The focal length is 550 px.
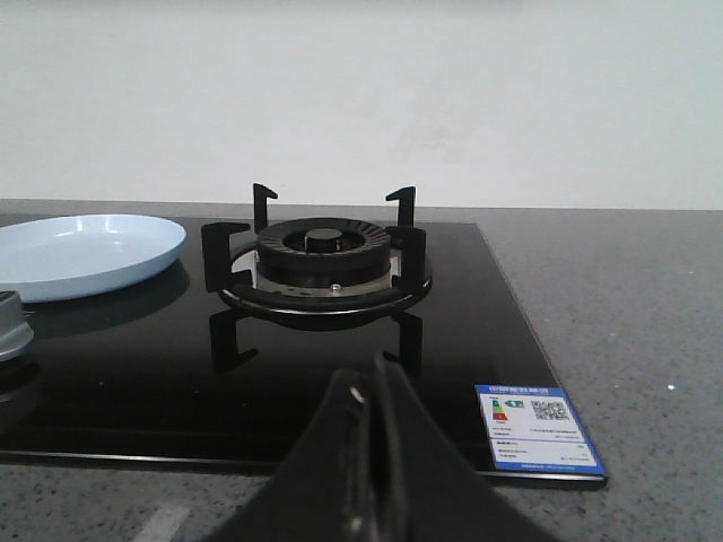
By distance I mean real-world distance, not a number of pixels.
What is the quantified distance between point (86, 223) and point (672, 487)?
0.521m

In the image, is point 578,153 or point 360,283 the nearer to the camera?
point 360,283

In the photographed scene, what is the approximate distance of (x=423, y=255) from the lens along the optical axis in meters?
0.397

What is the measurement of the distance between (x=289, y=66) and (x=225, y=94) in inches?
3.50

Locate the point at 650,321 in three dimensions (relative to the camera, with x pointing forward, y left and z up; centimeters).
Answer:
(39.6, -20.6, -4.5)

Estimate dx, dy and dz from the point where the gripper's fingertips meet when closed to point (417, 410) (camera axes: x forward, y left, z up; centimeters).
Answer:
(-2.4, -0.7, 0.7)

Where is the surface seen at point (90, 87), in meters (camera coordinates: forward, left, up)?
(0.703, 0.334, 0.213)

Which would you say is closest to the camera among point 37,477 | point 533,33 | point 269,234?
point 37,477

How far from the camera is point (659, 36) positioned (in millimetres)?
648

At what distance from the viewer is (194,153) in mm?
725

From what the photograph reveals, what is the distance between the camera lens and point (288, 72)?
0.685m

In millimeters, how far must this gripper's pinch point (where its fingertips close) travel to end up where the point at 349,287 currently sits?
296

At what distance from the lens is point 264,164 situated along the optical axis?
725 mm

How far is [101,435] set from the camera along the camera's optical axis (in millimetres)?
265

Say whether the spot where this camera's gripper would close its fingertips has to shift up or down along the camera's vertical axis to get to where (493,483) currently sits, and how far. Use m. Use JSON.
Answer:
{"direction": "down", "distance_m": 0.064}

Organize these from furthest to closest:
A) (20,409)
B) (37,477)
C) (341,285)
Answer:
(341,285), (20,409), (37,477)

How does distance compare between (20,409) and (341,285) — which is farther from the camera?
(341,285)

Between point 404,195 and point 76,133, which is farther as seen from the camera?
point 76,133

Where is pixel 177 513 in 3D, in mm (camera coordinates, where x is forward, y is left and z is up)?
(225, 72, -102)

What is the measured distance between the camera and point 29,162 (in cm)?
74.0

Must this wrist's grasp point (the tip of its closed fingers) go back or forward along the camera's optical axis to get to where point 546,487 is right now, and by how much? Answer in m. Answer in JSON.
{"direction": "forward", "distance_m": 0.120}

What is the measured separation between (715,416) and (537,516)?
132 millimetres

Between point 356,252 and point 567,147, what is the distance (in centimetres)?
40.5

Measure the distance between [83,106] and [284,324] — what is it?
509 millimetres

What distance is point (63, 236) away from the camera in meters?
0.532

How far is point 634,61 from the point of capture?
658 millimetres
